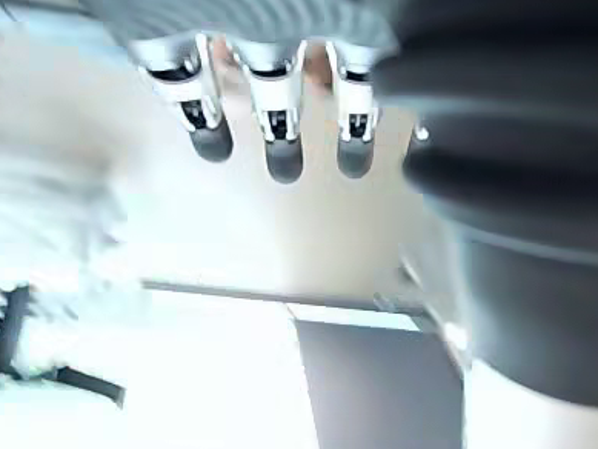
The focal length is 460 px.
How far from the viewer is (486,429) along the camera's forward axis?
0.086 meters

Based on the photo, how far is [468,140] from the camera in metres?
0.063

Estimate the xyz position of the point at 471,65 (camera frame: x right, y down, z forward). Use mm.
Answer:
(21, -19, 56)

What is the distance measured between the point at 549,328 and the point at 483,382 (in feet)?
0.064

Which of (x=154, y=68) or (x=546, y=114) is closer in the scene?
(x=546, y=114)

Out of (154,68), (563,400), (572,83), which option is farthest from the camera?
(154,68)

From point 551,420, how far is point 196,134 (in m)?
0.127

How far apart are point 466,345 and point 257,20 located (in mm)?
70

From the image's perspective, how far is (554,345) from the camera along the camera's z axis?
7.0 cm

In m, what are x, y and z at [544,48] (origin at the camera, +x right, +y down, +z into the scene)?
(0.028, -0.020, 0.050)

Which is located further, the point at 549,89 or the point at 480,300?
the point at 480,300

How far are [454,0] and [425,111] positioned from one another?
15mm

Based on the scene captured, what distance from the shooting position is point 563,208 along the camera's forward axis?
0.055m

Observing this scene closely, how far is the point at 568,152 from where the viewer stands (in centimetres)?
5.6

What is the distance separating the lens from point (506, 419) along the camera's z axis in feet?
0.267

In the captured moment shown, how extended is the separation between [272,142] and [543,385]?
107mm

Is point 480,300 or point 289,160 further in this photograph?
point 289,160

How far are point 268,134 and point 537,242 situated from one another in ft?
0.341

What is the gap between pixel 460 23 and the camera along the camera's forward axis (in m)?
0.056

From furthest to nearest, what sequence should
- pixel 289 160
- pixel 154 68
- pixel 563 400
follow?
pixel 289 160, pixel 154 68, pixel 563 400

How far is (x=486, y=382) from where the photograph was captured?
8.2cm

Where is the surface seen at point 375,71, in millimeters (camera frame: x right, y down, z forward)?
(12, -23, 70)

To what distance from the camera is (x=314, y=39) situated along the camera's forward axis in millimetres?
85
